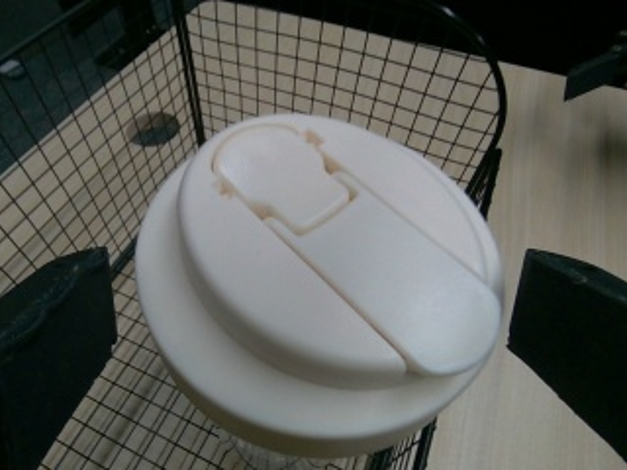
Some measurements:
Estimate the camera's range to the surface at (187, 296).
It's 0.085 metres away.

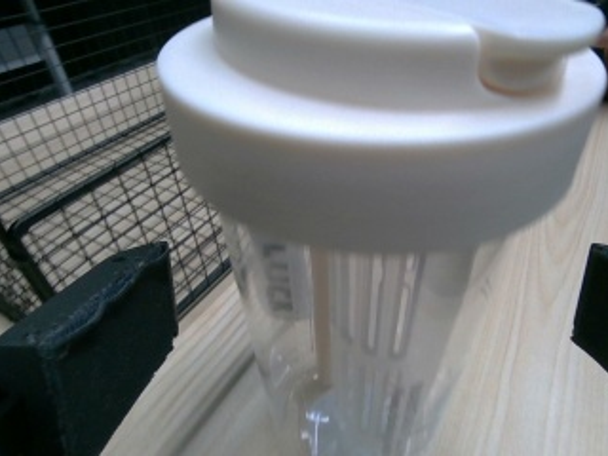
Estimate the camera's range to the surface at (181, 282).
It's 0.261 metres away.

